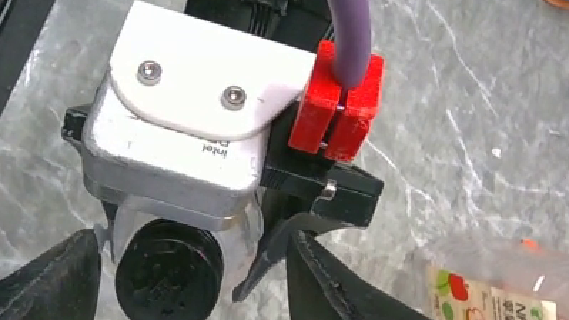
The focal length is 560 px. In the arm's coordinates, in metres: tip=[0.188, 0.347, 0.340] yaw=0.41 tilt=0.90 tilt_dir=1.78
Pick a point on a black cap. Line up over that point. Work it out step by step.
Black cap: pixel (168, 272)
Where the gripper would land: (187, 243)
Gap right in the picture: about -0.005 m
Gap up in the picture: about -0.009 m
Picture right, in the arm's axes = (cos(yaw), sin(yaw)) = (cos(0.41), sin(0.41)) = (0.917, 0.399)
Picture up, in the arm's axes = (-sin(yaw), cos(yaw)) = (-0.399, 0.917)
Move = gap right * picture right + gap up * picture up = -0.005 * (0.917, 0.399) + (-0.009) * (-0.399, 0.917) = (-0.001, -0.010) m
Goal = tip + move = (0.188, 0.347) + (-0.001, -0.010) = (0.187, 0.337) m
Distance to move = sqrt((-0.001)^2 + (-0.010)^2) = 0.010 m
Lined up to begin with (within 0.02 m)? 0.010 < 0.02, so yes
